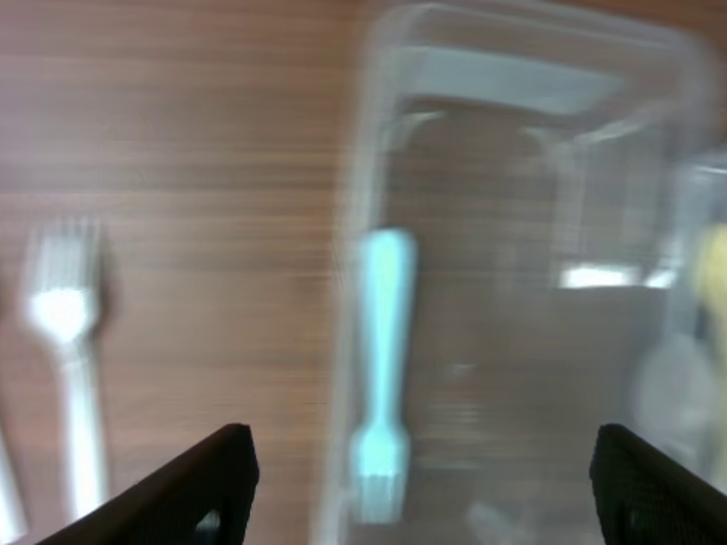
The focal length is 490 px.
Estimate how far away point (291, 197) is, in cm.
26.4
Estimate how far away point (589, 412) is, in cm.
29.7
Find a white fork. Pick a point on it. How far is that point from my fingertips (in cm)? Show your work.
Where the fingertips would meet: at (424, 447), depth ≈ 9.5 cm
White fork: at (62, 292), depth ≈ 25.1 cm
Forward = object depth - fingertip depth = 25.1 - 9.5 = 15.6 cm
Right of the fingertips ≈ -18.8 cm
Down from the fingertips ≈ -2.4 cm
Total distance = sqrt(forward^2 + right^2 + down^2) = sqrt(15.6^2 + (-18.8)^2 + (-2.4)^2) = 24.5 cm
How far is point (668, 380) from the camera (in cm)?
29.9
